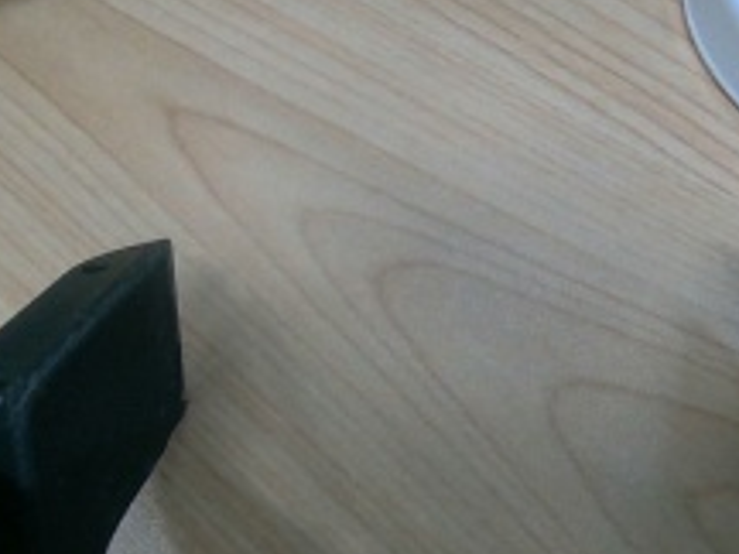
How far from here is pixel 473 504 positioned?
95mm

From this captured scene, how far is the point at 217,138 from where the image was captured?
0.400 feet

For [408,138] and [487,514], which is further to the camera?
[408,138]

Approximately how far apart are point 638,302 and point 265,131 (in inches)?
2.54

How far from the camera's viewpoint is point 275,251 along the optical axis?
11.2 cm

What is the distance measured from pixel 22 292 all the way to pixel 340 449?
0.174 ft

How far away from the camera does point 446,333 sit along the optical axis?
0.106 metres

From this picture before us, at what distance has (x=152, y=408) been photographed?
0.084 metres

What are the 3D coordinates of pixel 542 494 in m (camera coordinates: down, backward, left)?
(0.028, -0.095, -0.022)

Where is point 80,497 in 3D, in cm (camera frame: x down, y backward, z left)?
(2.0, -6.8, 2.6)

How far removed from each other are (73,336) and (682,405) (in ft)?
0.252

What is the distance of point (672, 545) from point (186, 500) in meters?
0.062

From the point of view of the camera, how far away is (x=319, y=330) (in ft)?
0.350

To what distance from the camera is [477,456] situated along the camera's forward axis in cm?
9.8

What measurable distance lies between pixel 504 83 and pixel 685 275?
4.4cm

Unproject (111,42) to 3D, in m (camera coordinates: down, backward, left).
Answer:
(-0.042, -0.132, 0.046)

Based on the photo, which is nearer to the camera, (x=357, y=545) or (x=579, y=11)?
(x=357, y=545)

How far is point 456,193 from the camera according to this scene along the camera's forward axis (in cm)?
11.6

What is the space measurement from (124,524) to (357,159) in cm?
6.2

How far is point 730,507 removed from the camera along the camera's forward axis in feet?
0.307
